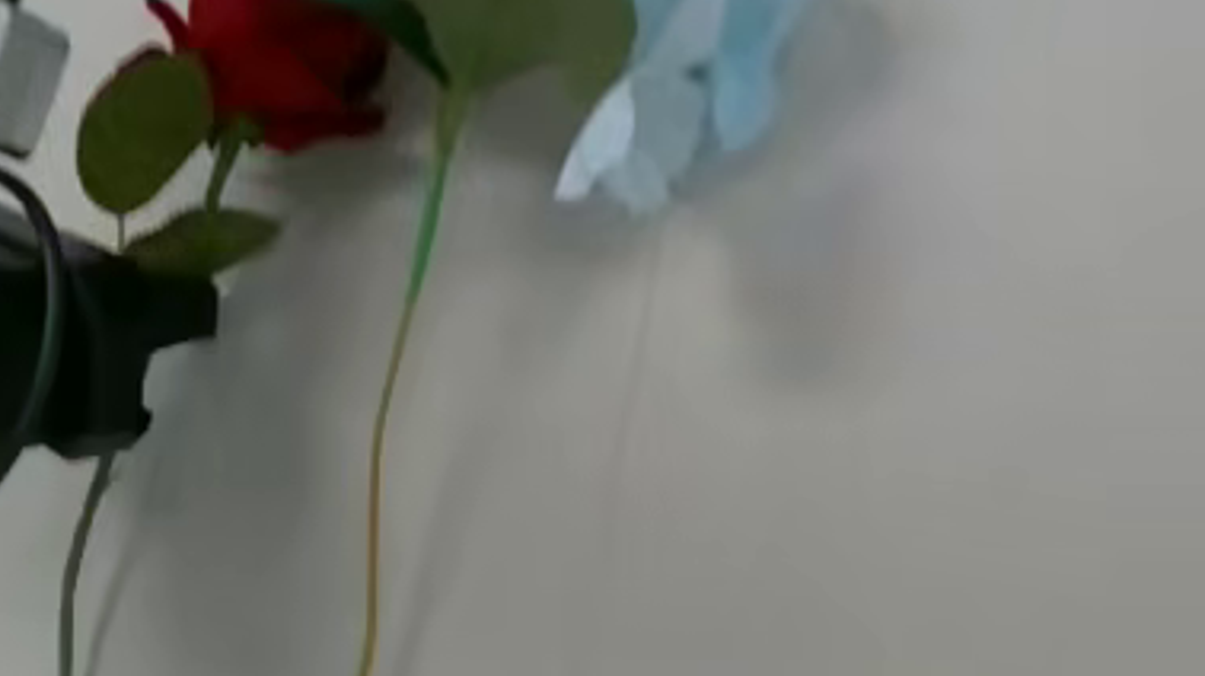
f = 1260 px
Prompt: Would a finger opening of 2 centimeters be too small for the big green leaf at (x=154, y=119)?
Response: yes

Prompt: In the wrist camera's frame, what's the left/right, up/down and forward/back translation from the bloom at (x=291, y=68) to the big green leaf at (x=154, y=119)? (in centimeters) No need to be exact.
Response: left by 5 centimeters, then down by 1 centimeter, then forward by 1 centimeter

